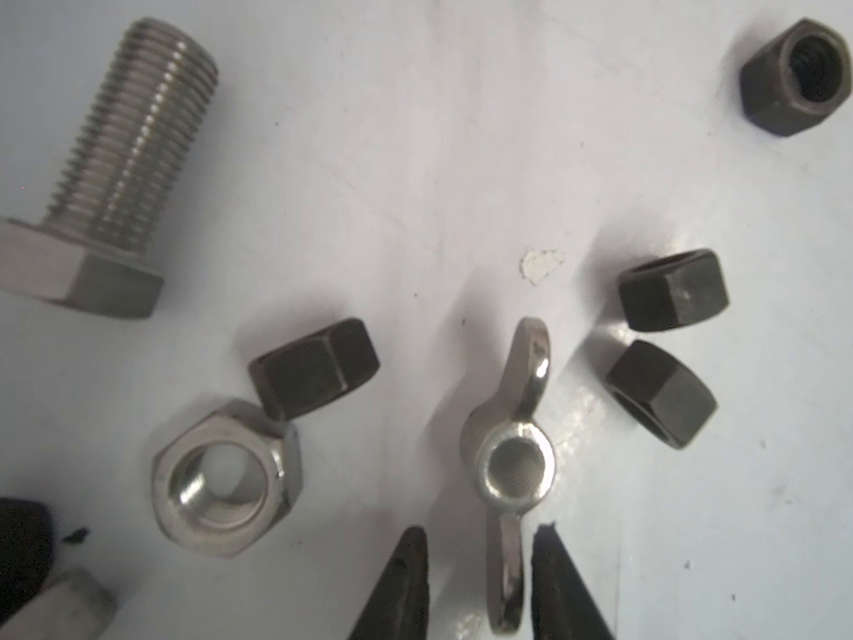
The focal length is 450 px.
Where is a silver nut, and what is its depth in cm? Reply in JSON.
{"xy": [213, 525], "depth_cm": 8.6}
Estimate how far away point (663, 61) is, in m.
0.111
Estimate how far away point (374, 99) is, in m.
0.100
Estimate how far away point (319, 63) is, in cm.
9.8
